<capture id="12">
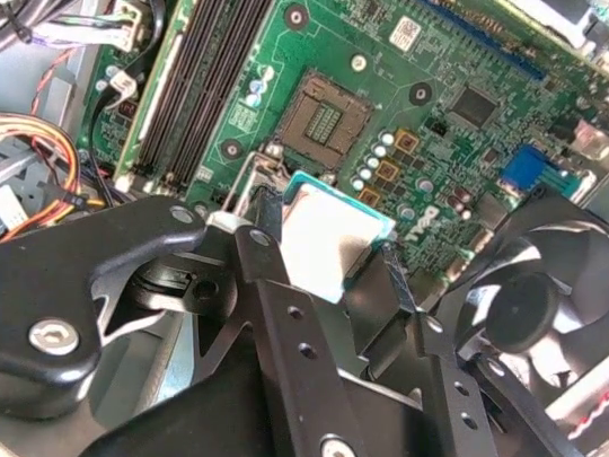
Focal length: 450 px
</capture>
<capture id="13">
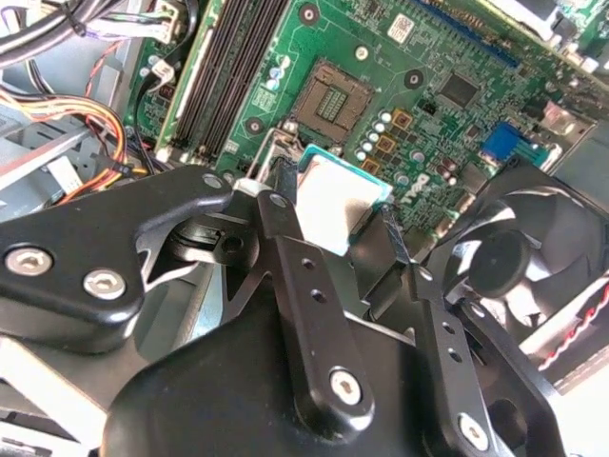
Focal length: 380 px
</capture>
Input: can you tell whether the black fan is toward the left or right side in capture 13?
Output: right
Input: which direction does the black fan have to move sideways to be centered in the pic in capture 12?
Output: left
